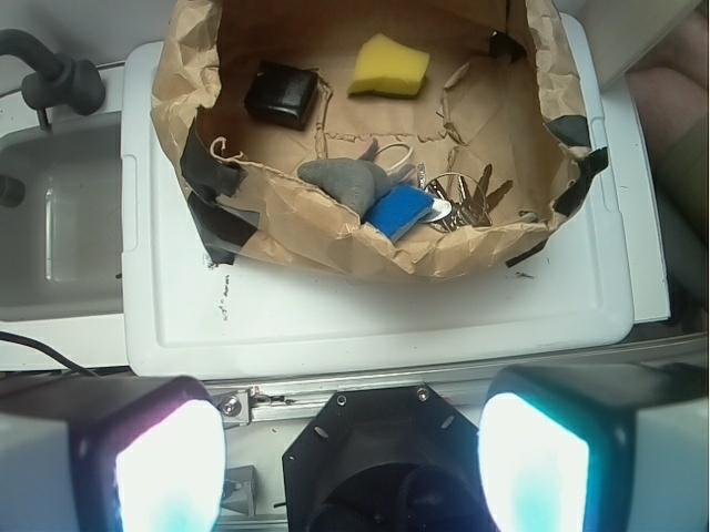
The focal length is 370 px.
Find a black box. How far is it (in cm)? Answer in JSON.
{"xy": [284, 95], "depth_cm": 28.4}
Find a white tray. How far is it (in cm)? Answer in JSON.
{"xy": [367, 315], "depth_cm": 28.9}
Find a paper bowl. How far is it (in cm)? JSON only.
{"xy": [333, 238], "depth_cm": 17.9}
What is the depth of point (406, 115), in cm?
30.1
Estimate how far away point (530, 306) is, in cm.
28.5
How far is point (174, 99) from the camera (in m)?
0.201
